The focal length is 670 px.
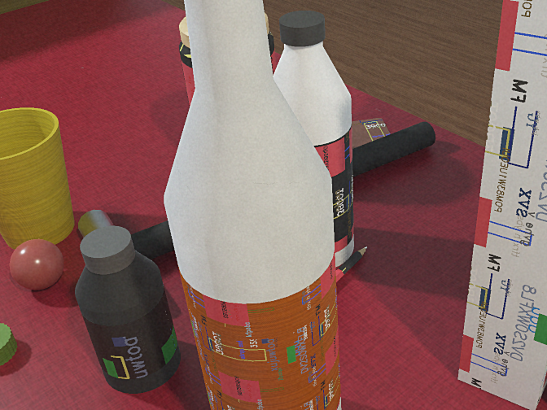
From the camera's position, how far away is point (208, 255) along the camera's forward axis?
0.28m

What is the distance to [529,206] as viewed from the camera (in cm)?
33.2

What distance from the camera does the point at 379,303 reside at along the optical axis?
1.629 ft

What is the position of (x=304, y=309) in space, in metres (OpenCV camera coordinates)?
(0.014, 0.048, 0.307)

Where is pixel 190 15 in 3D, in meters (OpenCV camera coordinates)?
(-0.030, -0.070, 0.249)

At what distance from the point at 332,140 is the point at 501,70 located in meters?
0.17

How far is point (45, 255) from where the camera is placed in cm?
52.2

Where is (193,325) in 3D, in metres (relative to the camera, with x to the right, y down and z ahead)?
(-0.040, 0.060, 0.335)

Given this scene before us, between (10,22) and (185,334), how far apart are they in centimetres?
74.4

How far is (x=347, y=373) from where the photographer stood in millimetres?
447

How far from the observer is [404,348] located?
0.46 m

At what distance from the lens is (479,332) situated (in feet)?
1.31

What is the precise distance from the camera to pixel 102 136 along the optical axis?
2.407 ft

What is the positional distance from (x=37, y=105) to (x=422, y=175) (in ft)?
1.52

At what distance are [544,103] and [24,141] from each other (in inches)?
17.66

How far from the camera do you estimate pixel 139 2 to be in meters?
1.07
